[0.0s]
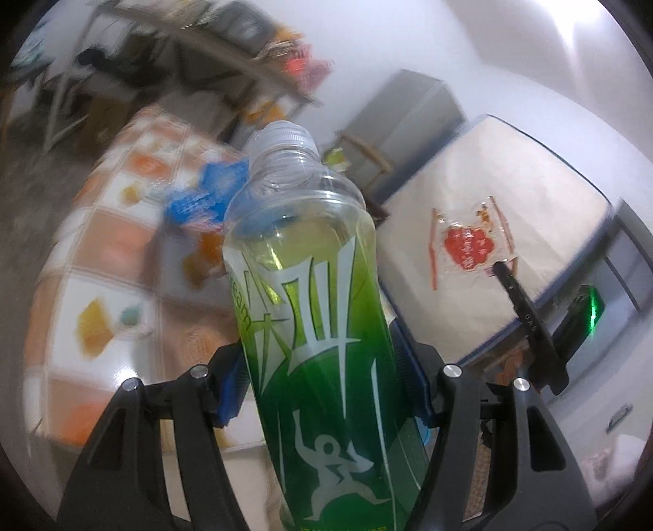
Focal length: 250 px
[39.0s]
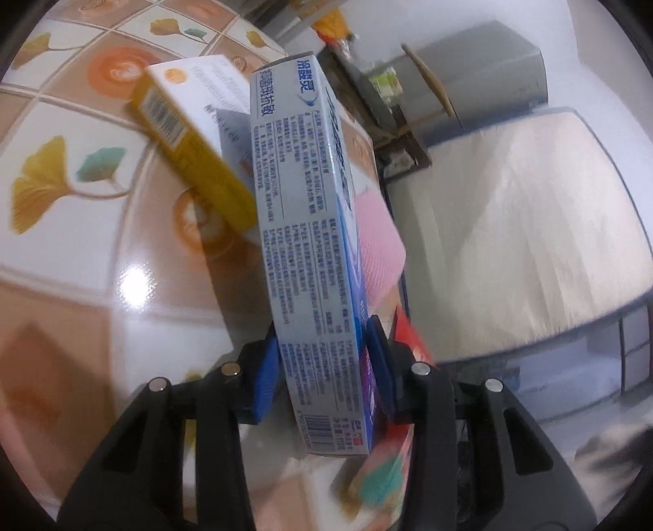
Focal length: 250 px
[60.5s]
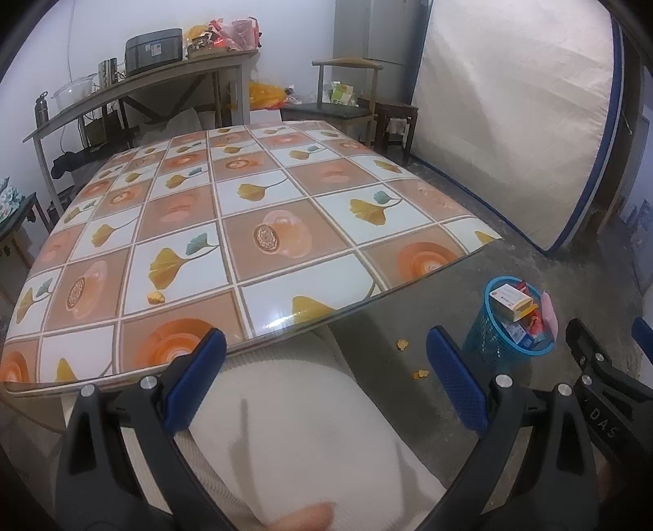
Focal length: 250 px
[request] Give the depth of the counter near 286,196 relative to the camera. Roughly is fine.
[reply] About 272 mm.
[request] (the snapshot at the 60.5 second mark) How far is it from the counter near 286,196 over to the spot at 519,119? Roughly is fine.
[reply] About 1452 mm.
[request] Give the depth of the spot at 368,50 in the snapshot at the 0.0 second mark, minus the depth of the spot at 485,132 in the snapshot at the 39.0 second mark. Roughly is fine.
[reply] 394 mm.
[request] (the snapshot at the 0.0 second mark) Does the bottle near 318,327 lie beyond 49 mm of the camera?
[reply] Yes.
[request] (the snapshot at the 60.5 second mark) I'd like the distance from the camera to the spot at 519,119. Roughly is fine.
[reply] About 910 mm.
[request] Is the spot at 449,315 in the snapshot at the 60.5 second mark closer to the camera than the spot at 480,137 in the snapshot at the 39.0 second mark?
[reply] Yes.
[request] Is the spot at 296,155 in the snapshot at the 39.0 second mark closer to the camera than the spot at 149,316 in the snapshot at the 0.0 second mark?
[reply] Yes.
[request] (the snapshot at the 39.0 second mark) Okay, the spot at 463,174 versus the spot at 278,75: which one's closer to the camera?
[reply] The spot at 278,75.
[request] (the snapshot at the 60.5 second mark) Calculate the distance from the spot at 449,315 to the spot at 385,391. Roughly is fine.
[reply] About 342 mm.
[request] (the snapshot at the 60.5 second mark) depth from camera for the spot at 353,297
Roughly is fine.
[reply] About 170 mm.
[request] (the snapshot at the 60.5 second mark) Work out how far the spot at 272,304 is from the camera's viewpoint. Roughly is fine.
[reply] About 163 mm.
